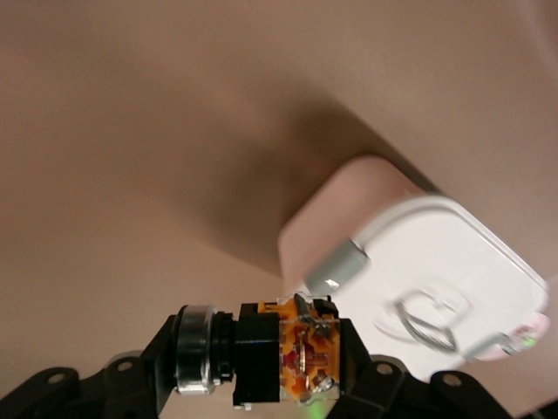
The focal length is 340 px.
Can you tell how far the point at (362,47) is from the camera? Answer: about 35.2 centimetres
What's the depth of the point at (60,174) in this frame? Answer: about 37.5 centimetres
what is distance between the point at (482,115) and the point at (472,271) Answer: about 20.4 centimetres
Which one is farther, camera-wise: the point at (482,115) or the point at (472,271)? Answer: the point at (482,115)
